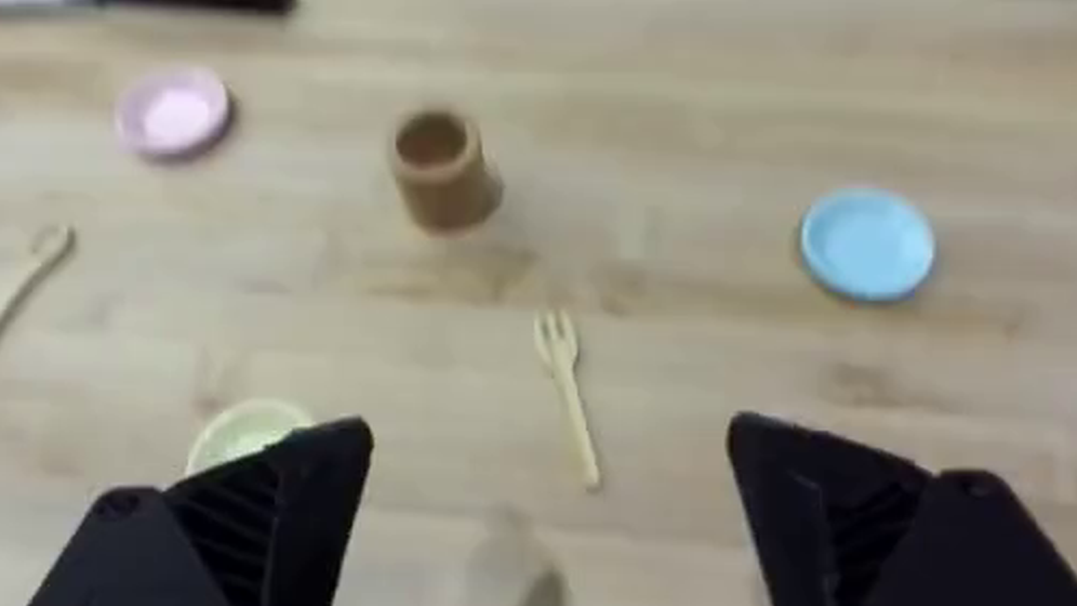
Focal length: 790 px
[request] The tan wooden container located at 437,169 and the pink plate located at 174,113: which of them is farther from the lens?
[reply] The pink plate lies farther out.
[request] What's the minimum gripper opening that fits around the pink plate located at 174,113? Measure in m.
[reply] I'd put it at 0.083 m.
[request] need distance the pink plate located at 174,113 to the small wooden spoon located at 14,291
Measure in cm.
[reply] It's about 16.4 cm.
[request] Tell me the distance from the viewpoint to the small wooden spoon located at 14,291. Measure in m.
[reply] Its depth is about 0.514 m.
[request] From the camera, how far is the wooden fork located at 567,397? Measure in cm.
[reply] Looks like 46.1 cm.
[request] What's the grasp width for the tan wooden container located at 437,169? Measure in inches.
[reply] Something like 2.2 in.
